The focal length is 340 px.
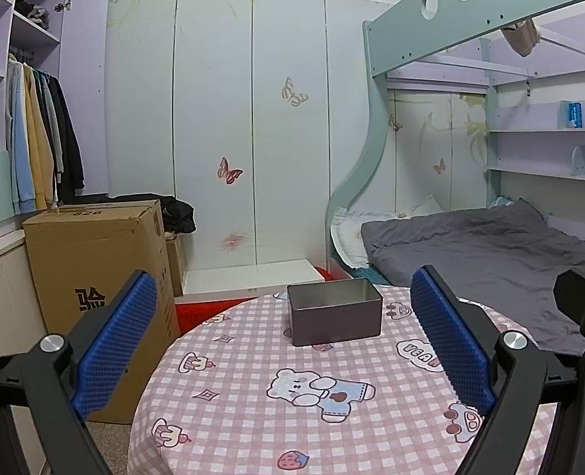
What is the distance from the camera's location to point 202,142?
1582 mm

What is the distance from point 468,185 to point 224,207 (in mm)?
1485

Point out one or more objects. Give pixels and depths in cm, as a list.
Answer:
- desk (260,457): 30.5 cm
- tin (334,313): 51.0 cm

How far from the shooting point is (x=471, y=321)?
3.31 inches

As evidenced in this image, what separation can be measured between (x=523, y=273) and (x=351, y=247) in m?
0.82

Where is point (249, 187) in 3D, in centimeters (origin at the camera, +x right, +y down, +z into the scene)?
(-21.4, -24.4, 168.9)

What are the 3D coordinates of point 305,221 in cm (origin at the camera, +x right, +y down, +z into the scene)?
(6.5, -8.1, 179.9)

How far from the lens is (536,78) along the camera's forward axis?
1.45 m

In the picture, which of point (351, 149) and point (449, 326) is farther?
point (351, 149)

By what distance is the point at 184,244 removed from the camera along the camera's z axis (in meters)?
1.67

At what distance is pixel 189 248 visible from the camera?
1.69m

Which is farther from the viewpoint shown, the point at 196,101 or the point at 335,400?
the point at 196,101

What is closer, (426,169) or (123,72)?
(123,72)

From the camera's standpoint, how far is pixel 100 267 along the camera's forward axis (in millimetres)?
936

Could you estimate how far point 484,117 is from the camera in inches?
74.58

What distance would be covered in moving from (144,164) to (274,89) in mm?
744

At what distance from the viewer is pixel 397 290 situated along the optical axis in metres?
0.69

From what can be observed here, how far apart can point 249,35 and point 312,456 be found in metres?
1.72
